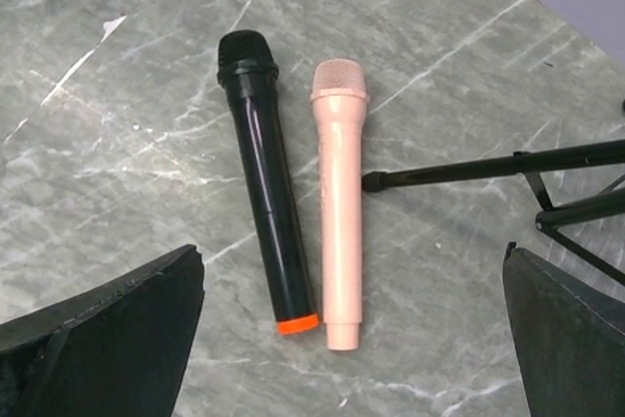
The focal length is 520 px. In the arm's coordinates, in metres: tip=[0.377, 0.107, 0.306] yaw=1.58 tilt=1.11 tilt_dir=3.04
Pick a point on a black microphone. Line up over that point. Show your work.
Black microphone: pixel (247, 76)
Spot straight below the gripper: (297, 291)
Offset right in the image ~ -0.046 m
Offset up in the image ~ 0.162 m
Image right, in the arm's axes = (cos(yaw), sin(yaw)) = (cos(1.58), sin(1.58)) = (-0.009, 1.000)
Image up, in the arm's axes = (-sin(yaw), cos(yaw)) = (-1.000, -0.009)
Move = offset right * image right + offset up * image up = -0.046 * (-0.009, 1.000) + 0.162 * (-1.000, -0.009) = (-0.162, -0.047) m
Target = tip + move = (0.377, 0.107) + (-0.162, -0.047) = (0.215, 0.060) m
Distance to move = sqrt((-0.162)**2 + (-0.047)**2) = 0.169 m
Already lined up (within 0.02 m)? 0.169 >= 0.02, so no
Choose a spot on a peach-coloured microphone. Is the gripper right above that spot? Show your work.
Peach-coloured microphone: pixel (339, 97)
Spot straight below the gripper: (297, 291)
Offset right in the image ~ 0.026 m
Offset up in the image ~ 0.151 m
Image right, in the arm's axes = (cos(yaw), sin(yaw)) = (cos(1.58), sin(1.58)) = (-0.009, 1.000)
Image up, in the arm's axes = (-sin(yaw), cos(yaw)) = (-1.000, -0.009)
Move = offset right * image right + offset up * image up = 0.026 * (-0.009, 1.000) + 0.151 * (-1.000, -0.009) = (-0.151, 0.025) m
Target = tip + move = (0.377, 0.107) + (-0.151, 0.025) = (0.226, 0.132) m
Distance to move = sqrt((-0.151)**2 + 0.025**2) = 0.153 m
Lined up (within 0.02 m)? 0.153 >= 0.02, so no
